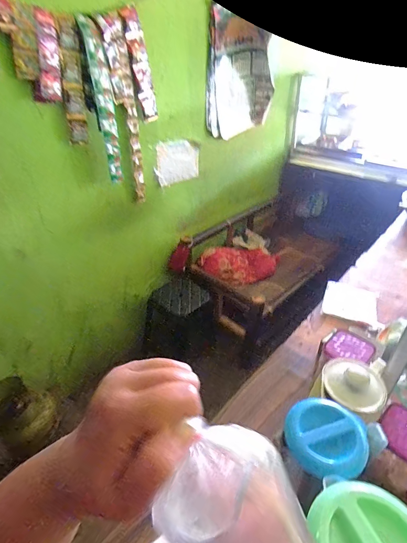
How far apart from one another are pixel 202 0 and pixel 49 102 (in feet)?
2.779

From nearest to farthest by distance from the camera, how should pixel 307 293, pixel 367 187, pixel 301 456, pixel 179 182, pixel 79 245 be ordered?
1. pixel 301 456
2. pixel 79 245
3. pixel 179 182
4. pixel 307 293
5. pixel 367 187

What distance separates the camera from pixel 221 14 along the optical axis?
1.523 meters

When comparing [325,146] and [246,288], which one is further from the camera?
[325,146]

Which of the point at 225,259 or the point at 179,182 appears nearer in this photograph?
the point at 179,182

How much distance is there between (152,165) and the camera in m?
1.638

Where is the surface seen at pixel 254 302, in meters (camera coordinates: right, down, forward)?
(0.267, 0.160, 1.728)

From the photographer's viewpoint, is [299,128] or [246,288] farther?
[299,128]

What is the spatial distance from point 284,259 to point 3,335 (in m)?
1.600

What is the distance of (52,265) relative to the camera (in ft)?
5.009

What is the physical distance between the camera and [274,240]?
7.927 ft

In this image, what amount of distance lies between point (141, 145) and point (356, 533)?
4.956 ft

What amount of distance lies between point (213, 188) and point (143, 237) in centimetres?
55.5

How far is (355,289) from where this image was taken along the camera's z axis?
1145mm

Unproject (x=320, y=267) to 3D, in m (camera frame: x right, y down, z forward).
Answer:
(0.734, -0.025, 2.070)

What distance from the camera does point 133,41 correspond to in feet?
4.209

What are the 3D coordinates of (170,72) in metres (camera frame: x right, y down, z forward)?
(-0.150, -0.897, 1.489)

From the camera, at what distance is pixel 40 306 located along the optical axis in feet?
5.093

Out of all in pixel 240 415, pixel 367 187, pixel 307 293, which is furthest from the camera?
pixel 367 187

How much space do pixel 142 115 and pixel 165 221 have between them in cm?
56.7

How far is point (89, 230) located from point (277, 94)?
1.502m

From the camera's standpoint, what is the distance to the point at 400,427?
2.022ft

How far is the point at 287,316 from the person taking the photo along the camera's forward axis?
6.617 feet
